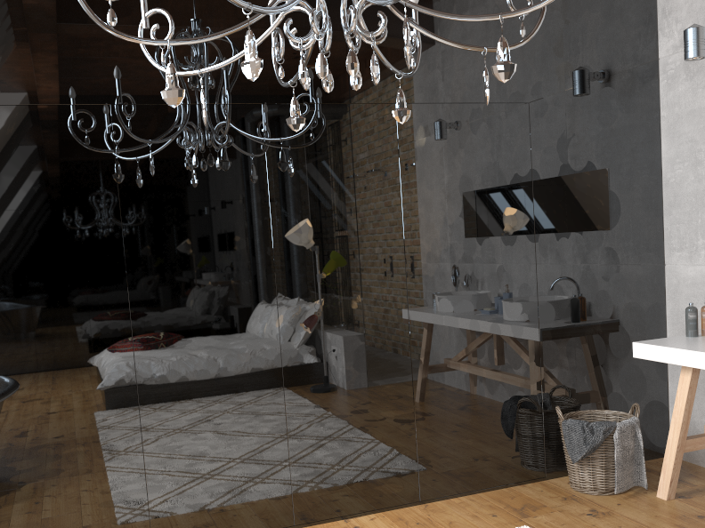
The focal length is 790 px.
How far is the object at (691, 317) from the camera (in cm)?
392.1
